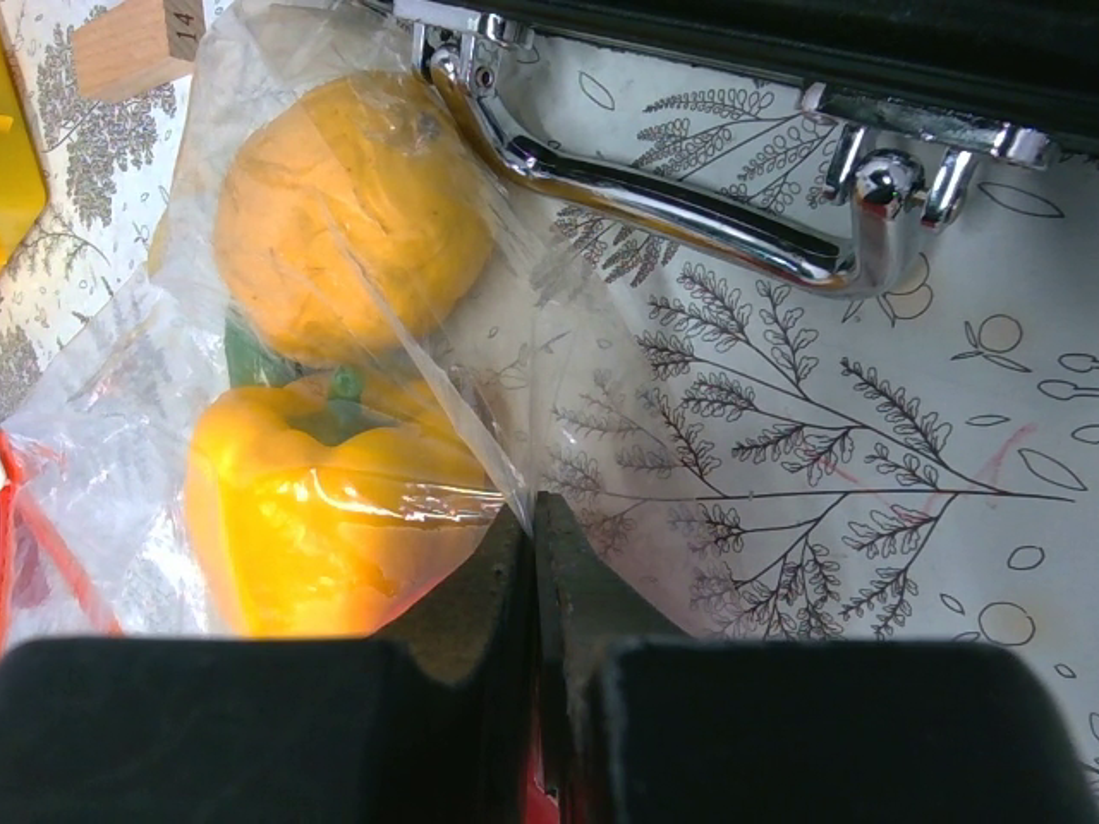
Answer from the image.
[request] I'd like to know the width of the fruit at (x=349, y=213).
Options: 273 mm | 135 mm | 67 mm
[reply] 67 mm
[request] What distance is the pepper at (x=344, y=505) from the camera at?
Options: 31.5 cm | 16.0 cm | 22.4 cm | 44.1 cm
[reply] 16.0 cm
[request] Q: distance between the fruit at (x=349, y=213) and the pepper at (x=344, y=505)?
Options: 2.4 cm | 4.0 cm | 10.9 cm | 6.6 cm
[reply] 6.6 cm
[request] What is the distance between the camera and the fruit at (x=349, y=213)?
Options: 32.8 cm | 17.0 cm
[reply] 17.0 cm
